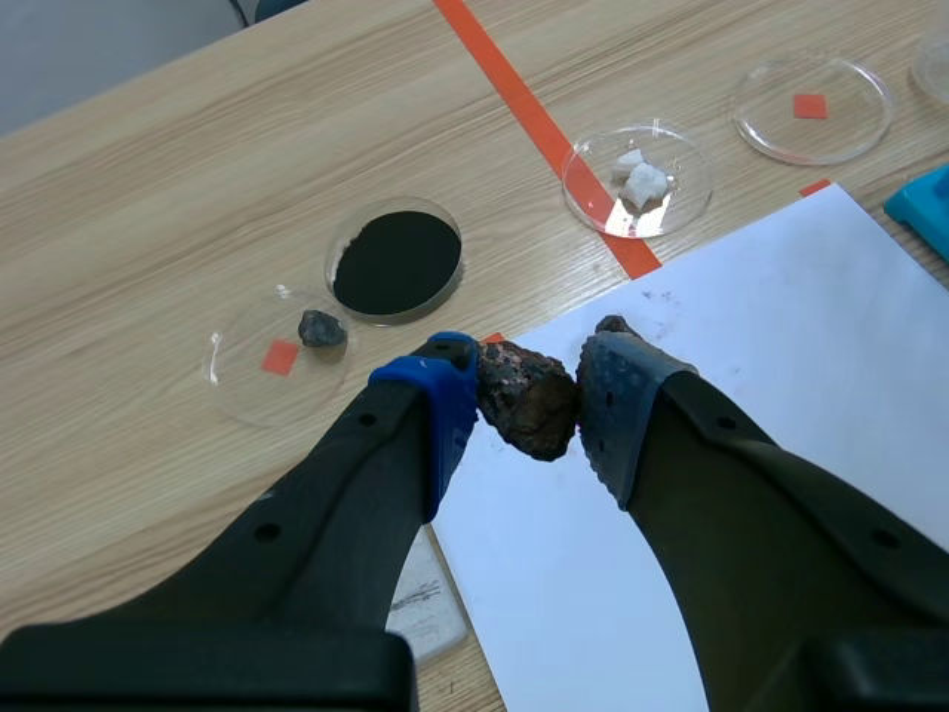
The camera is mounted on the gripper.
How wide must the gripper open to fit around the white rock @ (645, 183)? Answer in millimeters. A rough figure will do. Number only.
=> 24
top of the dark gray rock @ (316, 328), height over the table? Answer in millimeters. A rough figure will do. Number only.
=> 16
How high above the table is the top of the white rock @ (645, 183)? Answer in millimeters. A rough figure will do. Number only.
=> 17
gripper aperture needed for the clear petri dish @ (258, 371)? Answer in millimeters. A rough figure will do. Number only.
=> 93
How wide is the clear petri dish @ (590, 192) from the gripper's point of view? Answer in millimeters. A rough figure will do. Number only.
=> 90
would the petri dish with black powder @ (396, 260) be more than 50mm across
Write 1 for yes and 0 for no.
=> 1
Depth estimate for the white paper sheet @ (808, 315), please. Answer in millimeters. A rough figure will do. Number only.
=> 311
